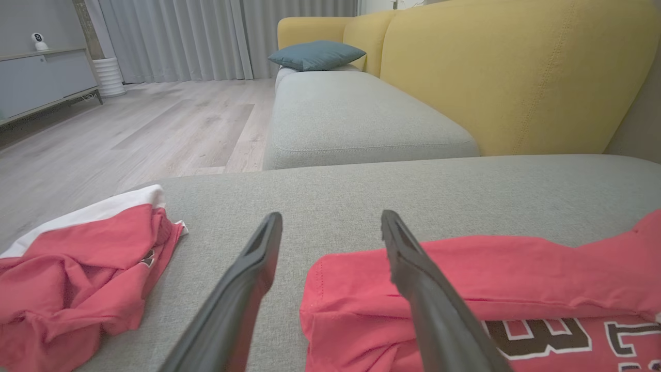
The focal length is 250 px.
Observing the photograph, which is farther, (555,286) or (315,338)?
(555,286)

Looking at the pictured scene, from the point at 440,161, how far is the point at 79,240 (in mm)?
500

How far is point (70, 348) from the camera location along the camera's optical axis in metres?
0.158

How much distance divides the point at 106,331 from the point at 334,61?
1685 mm

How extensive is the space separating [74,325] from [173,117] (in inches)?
86.31

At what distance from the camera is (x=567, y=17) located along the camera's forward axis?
18.88 inches

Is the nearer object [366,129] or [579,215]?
[579,215]

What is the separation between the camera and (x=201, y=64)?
323.3 centimetres

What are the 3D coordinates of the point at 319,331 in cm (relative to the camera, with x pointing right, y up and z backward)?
(-0.7, -8.5, -16.0)

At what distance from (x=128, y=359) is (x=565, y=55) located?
2.703 ft

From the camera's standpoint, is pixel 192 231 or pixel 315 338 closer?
pixel 315 338

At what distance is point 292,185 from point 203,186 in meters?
0.139

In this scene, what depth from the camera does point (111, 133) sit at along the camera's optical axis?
5.416 ft

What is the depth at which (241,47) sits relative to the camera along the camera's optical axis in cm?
318.9

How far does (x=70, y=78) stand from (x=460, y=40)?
2.875 m

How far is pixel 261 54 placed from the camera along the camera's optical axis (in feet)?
10.795

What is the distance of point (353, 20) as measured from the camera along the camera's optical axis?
83.93 inches

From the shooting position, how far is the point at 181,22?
9.742ft

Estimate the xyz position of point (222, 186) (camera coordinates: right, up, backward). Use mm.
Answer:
(-165, 16, -384)

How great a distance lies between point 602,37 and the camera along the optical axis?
0.473 meters

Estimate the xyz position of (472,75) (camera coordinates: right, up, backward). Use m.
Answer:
(0.412, 0.355, -0.718)

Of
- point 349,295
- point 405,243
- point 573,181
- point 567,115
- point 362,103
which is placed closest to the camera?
point 405,243

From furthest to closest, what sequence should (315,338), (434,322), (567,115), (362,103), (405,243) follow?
(362,103)
(567,115)
(315,338)
(405,243)
(434,322)
